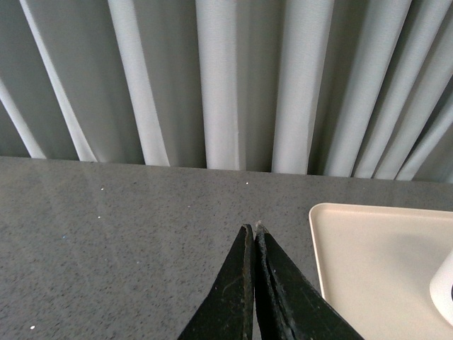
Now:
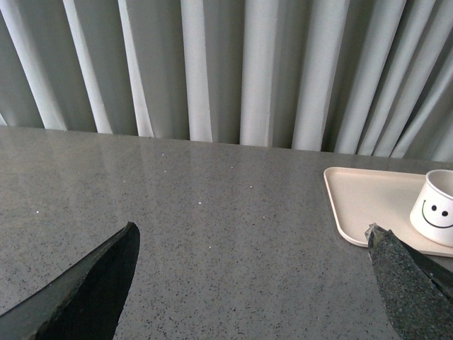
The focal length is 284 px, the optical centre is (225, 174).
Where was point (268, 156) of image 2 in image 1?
[239, 185]
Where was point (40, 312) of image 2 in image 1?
on the gripper
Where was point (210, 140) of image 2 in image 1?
[167, 164]
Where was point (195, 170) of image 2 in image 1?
[139, 213]
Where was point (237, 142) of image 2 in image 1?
[203, 165]
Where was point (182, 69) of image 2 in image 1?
[122, 76]
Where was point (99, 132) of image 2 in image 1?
[30, 156]
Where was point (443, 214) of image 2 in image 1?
out of view
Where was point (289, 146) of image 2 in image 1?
[269, 167]
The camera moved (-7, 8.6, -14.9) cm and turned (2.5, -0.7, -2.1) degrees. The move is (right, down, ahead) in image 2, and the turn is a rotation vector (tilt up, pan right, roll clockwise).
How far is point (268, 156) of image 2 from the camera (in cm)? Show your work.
Match in image 1: (239, 185)
Lens distortion: small
With the camera's turn undone = (239, 185) rotated by (-2.5, 0.7, 2.1) degrees = (242, 198)
Disparity in y = 198 − 156 = 42 px
Pixels from centre = 198 − 174 = 24 px
Depth = (focal length × move down − pixels from centre × move ahead) ÷ disparity = (284 × 8.6 − 24 × (-14.9)) ÷ 42 = (2442.4 − (-357.6)) ÷ 42 = 2800 ÷ 42 = 66.7 cm
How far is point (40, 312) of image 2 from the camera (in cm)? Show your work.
Match in image 1: it moves with the camera, so can't triangulate
Depth by eye ≈ 6.0 cm
